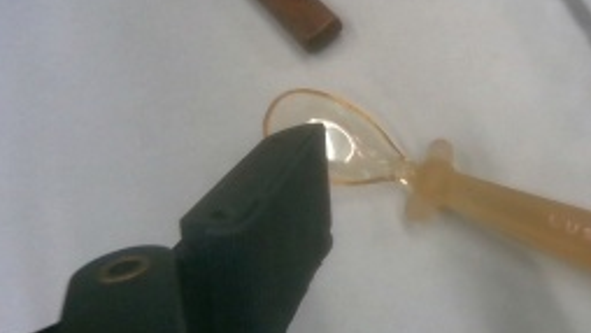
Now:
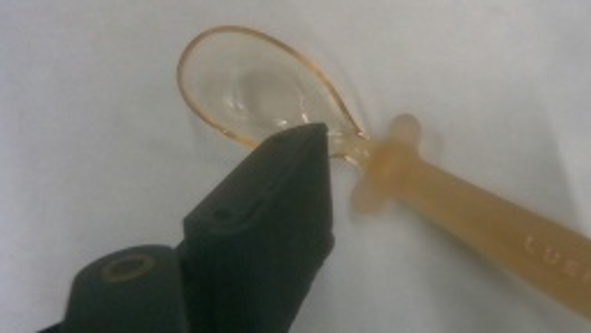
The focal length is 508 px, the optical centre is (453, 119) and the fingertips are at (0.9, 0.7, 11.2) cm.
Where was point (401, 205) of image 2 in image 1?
[446, 211]
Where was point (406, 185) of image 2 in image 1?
[448, 193]
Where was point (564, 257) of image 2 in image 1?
[582, 226]
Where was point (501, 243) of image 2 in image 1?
[529, 225]
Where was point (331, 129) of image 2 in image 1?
[382, 159]
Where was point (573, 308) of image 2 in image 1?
out of view
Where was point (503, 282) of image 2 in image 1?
[536, 265]
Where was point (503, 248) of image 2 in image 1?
[531, 228]
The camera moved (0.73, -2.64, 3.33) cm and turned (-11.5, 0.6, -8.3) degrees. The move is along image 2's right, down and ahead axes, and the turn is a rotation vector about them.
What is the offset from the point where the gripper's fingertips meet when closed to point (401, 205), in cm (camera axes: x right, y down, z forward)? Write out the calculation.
In image 1: (446, 211)
Lens distortion: small
With the camera's turn undone = (446, 211) rotated by (11.5, -0.6, 8.3) degrees = (435, 106)
Parallax in y = 106 - 205 = -99 px
Pixels from centre = 106 - 119 = -13 px
Depth = (focal length * move down - pixels from centre * move ahead) / parallax = (508 * (-2.64) - (-13) * 3.33) / (-99) = (-1341.12 - (-43.29)) / (-99) = -1297.83 / (-99) = 13.1 cm
Right of the camera = (x - centre x) * depth / focal length = (401 - 453) * 13.1 / 508 = -1.3 cm
Down from the camera = (y - centre y) * depth / focal length = (205 - 119) * 13.1 / 508 = 2.2 cm
Offset = (right, down, depth) - fingertips = (-1.3, 2.2, 13.1) - (0.9, 0.7, 11.2) = (-2.2, 1.5, 1.9) cm
Is that point where the fingertips would close? no
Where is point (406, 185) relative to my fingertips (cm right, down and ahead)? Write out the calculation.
In image 1: (448, 193)
Lens distortion: small
With the camera's turn undone = (448, 193) rotated by (11.5, -0.6, 8.3) degrees = (440, 89)
Parallax in y = 89 - 185 = -96 px
Pixels from centre = 89 - 119 = -30 px
Depth = (focal length * move down - pixels from centre * move ahead) / parallax = (508 * (-2.64) - (-30) * 3.33) / (-96) = (-1341.12 - (-99.9)) / (-96) = -1241.22 / (-96) = 12.9 cm
Right of the camera = (x - centre x) * depth / focal length = (406 - 453) * 12.9 / 508 = -1.2 cm
Down from the camera = (y - centre y) * depth / focal length = (185 - 119) * 12.9 / 508 = 1.7 cm
Offset = (right, down, depth) - fingertips = (-1.2, 1.7, 12.9) - (0.9, 0.7, 11.2) = (-2.1, 1.0, 1.7) cm
Is that point where the fingertips would close? maybe
